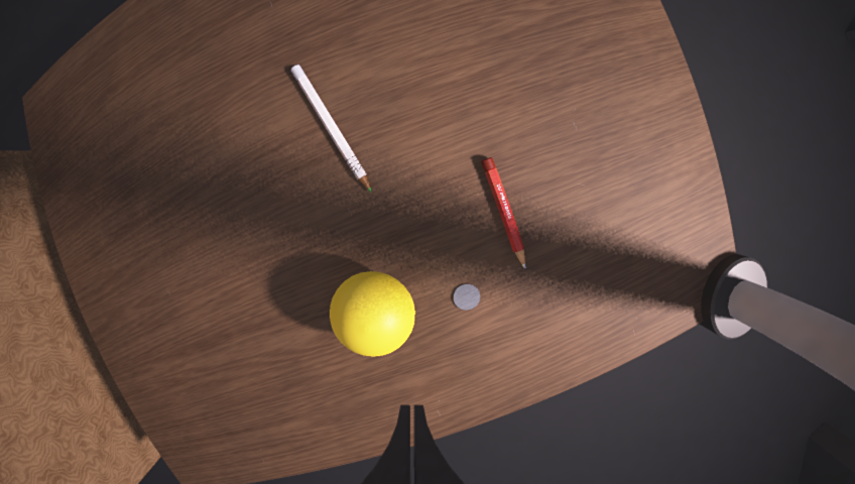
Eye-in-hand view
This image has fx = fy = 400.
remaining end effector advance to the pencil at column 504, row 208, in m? 0.223 m
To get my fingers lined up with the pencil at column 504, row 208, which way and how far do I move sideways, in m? 0.075 m right
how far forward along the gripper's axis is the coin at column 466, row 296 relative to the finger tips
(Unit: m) 0.231 m
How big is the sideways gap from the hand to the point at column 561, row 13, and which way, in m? 0.131 m right
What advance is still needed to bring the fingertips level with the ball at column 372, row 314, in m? 0.170 m
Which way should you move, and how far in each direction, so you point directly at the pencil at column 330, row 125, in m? 0.066 m left, 0.111 m up
